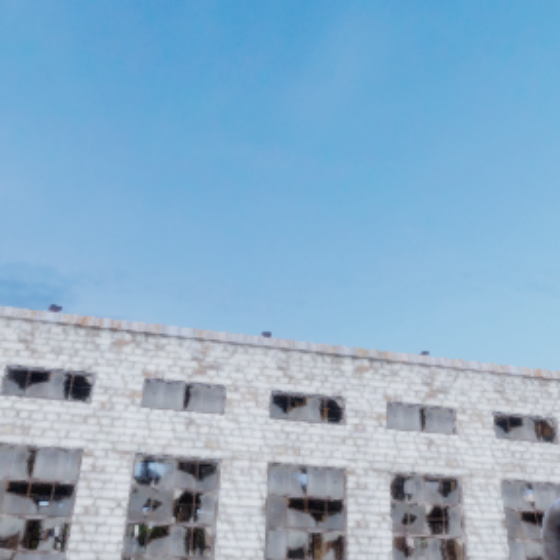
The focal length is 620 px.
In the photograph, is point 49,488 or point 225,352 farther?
point 49,488

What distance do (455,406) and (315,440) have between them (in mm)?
5964

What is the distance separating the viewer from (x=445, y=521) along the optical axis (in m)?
41.2

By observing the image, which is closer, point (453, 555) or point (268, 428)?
point (268, 428)

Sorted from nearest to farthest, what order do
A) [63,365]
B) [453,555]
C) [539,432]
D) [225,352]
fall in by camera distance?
[63,365] → [225,352] → [539,432] → [453,555]

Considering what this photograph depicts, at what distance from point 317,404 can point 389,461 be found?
259 inches

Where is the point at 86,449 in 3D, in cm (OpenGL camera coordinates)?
(-624, -558, -2033)

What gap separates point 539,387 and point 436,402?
488 centimetres

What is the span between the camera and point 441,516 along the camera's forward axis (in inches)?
1586

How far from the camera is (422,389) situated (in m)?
24.3

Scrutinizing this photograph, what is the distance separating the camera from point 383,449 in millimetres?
22869

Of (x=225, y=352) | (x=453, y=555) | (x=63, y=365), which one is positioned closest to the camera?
(x=63, y=365)

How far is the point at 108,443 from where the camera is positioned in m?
20.6

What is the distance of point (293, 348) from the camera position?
23291 millimetres

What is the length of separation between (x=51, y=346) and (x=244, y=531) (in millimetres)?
8953

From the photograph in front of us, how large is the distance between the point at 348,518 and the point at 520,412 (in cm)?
849

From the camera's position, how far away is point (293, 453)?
2197cm

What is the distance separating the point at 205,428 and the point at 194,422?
0.45 metres

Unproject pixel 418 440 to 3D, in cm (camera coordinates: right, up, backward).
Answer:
(518, -608, -2337)

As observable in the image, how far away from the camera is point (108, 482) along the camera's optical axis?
20.1m

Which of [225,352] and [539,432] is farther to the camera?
[539,432]

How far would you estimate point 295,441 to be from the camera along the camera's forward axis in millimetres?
22152

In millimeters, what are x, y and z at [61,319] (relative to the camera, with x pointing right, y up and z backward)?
(-7516, -1443, -21570)
